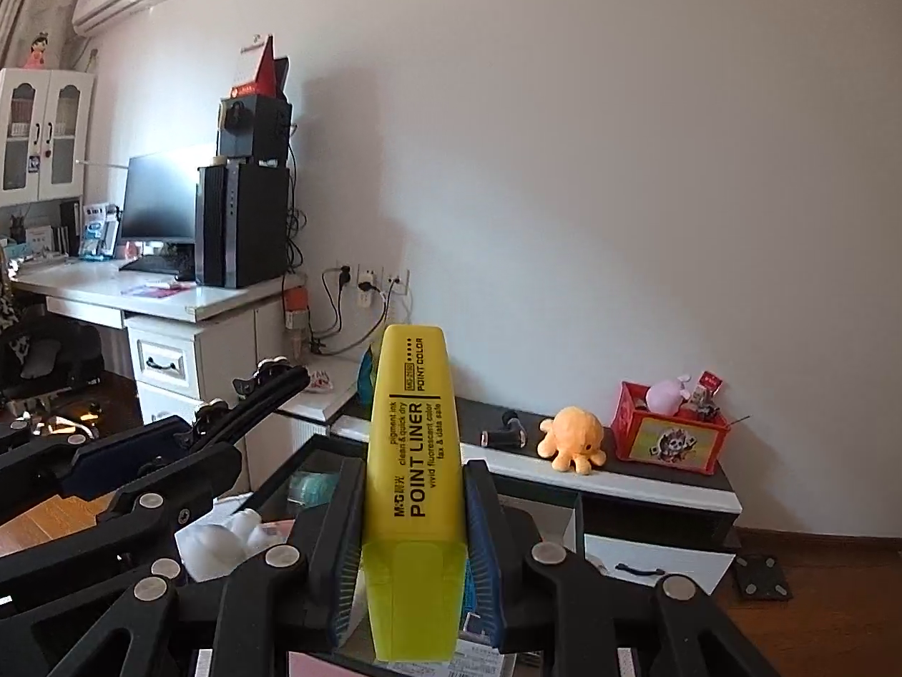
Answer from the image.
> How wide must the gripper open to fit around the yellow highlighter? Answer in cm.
About 2.5cm, judging by the image.
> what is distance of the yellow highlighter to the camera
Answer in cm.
Its depth is about 10.5cm.
